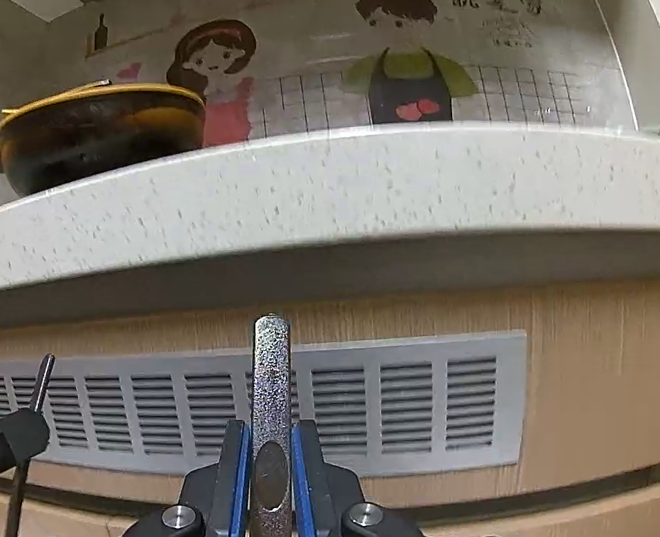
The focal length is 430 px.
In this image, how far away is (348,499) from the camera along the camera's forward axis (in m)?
0.085

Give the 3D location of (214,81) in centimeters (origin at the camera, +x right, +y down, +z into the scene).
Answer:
(-22.6, -39.6, 80.6)

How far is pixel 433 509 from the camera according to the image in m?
0.239

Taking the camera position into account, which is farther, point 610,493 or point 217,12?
point 217,12

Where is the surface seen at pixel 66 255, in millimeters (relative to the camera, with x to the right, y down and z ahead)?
(-151, -12, 213)

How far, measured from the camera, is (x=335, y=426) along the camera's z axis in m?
0.230

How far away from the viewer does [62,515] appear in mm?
250

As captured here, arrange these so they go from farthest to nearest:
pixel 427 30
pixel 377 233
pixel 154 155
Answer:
pixel 427 30, pixel 154 155, pixel 377 233

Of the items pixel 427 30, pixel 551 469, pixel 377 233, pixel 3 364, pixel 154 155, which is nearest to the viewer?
pixel 377 233

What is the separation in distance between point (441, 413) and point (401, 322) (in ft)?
0.190

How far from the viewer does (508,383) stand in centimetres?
22.3

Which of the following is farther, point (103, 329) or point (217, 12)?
point (217, 12)

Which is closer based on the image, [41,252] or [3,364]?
[41,252]

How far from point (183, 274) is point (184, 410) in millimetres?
82

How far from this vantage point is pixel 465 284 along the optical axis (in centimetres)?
22.4

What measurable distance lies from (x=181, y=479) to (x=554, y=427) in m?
0.239

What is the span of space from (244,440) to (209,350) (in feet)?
0.446

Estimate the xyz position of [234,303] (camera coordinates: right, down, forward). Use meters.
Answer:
(-0.053, 0.019, 0.232)

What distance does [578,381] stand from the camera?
22.0cm

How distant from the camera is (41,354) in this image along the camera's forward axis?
241mm

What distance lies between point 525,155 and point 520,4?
0.853 m

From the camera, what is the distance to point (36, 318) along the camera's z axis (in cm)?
24.1

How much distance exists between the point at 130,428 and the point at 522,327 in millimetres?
248
